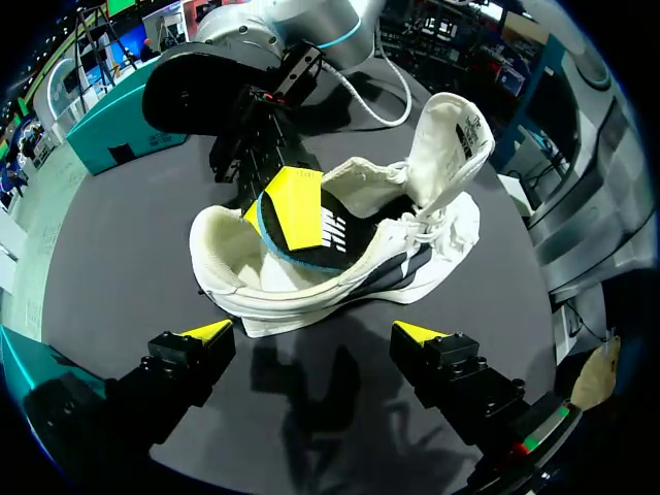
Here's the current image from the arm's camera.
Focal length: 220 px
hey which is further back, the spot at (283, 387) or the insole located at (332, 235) The spot at (283, 387)
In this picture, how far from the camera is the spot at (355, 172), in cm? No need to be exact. ~14 centimetres
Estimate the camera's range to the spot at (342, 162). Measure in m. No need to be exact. ~0.29 metres
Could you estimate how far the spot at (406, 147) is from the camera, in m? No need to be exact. ~0.32 metres
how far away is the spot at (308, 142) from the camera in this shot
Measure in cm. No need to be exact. ~31 centimetres
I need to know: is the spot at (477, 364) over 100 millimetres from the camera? No
